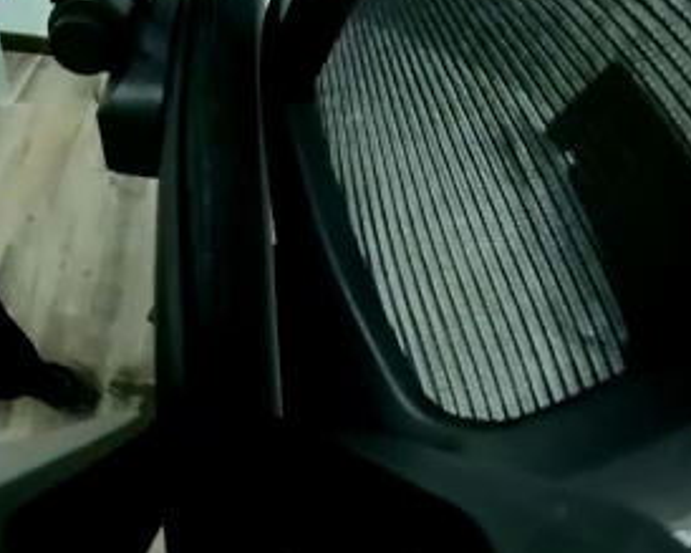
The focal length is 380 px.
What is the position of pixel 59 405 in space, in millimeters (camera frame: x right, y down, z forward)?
(-747, 387, 833)

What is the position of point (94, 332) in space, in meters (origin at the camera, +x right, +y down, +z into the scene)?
(-0.754, 0.196, 1.006)

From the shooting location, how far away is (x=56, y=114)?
1.19 metres

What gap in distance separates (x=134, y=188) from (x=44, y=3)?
3.437 feet

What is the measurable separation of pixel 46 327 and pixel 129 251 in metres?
0.38

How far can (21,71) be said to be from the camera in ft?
3.82

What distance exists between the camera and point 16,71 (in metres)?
1.15

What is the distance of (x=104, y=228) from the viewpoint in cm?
113.3

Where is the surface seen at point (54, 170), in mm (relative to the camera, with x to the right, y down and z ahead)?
(-1071, -384, 1103)

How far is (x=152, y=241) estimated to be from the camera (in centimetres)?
120.9

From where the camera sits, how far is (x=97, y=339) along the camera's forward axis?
1002 millimetres

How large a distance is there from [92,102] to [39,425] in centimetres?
132.7

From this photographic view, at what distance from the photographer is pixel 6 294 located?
0.88m

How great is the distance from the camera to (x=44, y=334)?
0.92 metres

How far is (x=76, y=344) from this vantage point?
96.3 centimetres
